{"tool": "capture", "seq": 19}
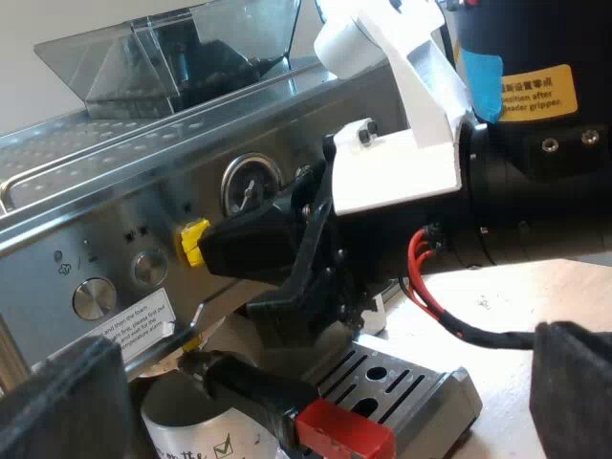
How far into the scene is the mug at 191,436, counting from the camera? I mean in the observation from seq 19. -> Looks like 36.5 centimetres.
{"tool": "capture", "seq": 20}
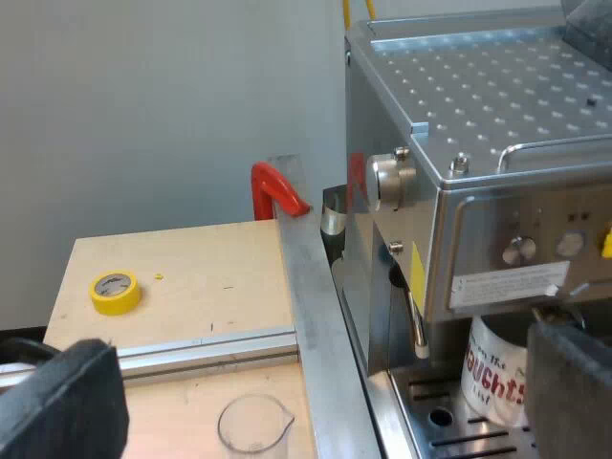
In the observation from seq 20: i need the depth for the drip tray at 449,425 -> Around 49.2 centimetres.
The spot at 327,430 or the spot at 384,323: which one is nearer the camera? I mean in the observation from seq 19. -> It looks like the spot at 327,430 is nearer.
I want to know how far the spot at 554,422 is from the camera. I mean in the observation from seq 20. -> Approximately 10.8 centimetres.
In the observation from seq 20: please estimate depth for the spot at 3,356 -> 60.3 centimetres or so.
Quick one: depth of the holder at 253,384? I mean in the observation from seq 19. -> Roughly 30.3 centimetres from the viewpoint.
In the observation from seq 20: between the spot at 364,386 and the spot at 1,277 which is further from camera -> The spot at 1,277, it's more distant.
